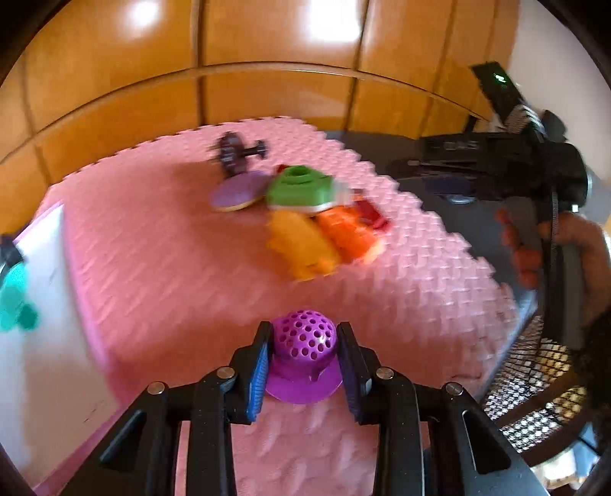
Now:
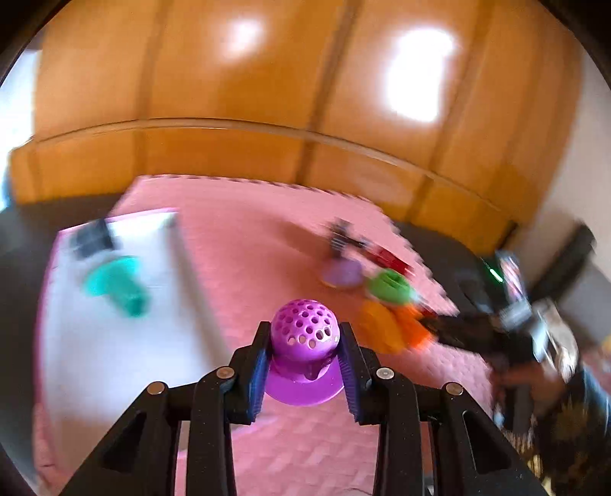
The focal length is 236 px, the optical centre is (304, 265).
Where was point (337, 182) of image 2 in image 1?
[246, 108]
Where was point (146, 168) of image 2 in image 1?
[51, 176]
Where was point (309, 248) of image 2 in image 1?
[201, 180]
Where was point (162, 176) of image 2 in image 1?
[66, 178]
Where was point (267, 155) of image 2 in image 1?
[159, 108]
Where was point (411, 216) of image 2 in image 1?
[346, 123]
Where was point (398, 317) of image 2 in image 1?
[322, 225]
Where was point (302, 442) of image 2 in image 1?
hidden
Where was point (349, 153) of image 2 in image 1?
[250, 73]
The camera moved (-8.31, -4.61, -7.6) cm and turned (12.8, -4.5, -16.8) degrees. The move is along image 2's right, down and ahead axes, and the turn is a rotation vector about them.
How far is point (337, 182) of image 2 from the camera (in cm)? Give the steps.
Same point in image 1: (246, 108)
Lens distortion: too large to triangulate
Depth ≈ 56.0 cm
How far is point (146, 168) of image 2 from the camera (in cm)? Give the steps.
Same point in image 1: (51, 176)
Lens distortion: too large to triangulate
Depth ≈ 40.1 cm
